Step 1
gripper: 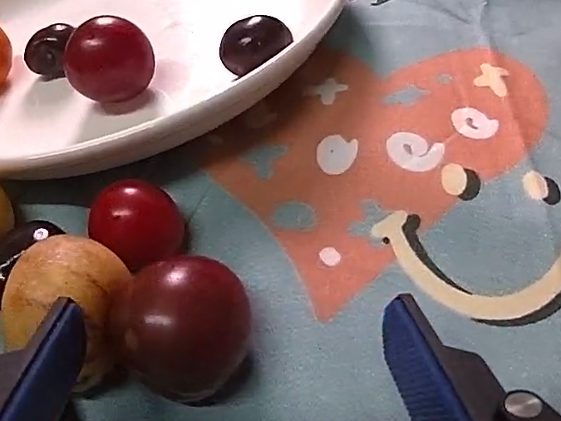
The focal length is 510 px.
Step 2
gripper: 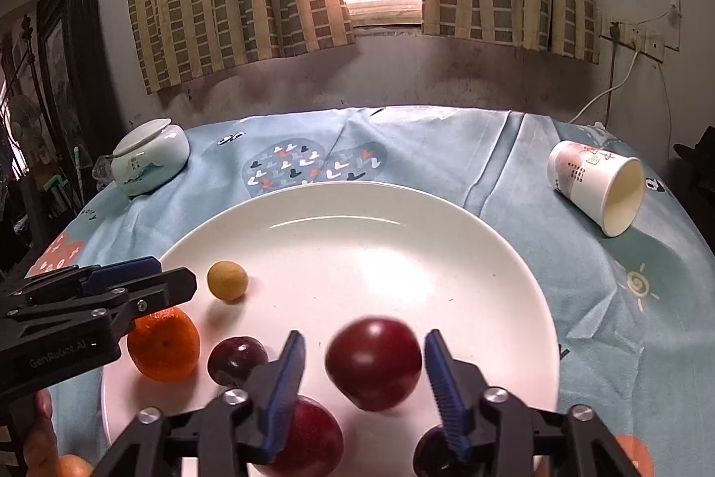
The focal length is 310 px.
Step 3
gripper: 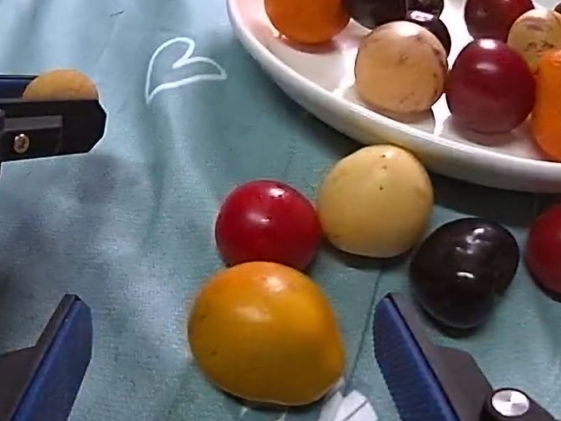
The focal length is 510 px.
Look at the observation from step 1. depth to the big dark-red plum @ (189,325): 120 millimeters
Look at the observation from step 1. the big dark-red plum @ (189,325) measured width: 36 millimeters
